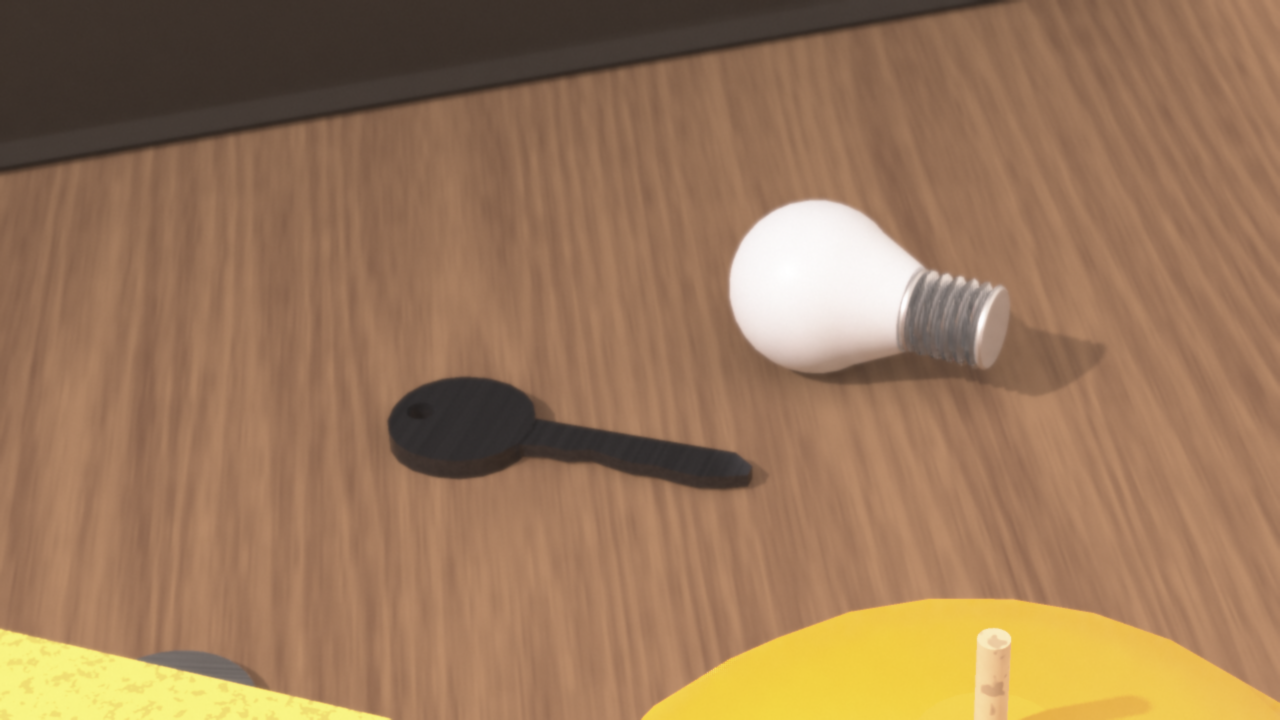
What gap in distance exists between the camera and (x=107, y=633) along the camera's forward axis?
350mm

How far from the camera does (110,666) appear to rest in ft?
0.997

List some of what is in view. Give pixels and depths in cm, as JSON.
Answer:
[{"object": "bulb", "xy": [854, 295], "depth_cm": 37.8}]

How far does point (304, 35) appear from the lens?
0.444 metres

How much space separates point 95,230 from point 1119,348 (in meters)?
0.157

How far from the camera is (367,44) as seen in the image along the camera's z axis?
450 mm

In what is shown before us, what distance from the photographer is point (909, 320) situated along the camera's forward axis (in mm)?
380

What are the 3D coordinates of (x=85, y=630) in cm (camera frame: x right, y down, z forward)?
(-6.9, 3.4, 35.1)

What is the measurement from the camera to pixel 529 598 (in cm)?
35.3

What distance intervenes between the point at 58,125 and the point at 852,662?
0.252 metres

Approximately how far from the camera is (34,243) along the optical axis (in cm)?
43.0

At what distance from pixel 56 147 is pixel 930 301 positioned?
0.496ft

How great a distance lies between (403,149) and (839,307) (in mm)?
100

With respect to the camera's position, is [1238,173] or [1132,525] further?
[1238,173]

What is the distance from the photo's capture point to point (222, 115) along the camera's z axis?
1.484 ft

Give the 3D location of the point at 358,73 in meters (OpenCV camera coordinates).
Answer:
(-0.045, -0.046, 0.454)

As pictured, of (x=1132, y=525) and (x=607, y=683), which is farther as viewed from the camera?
(x=1132, y=525)
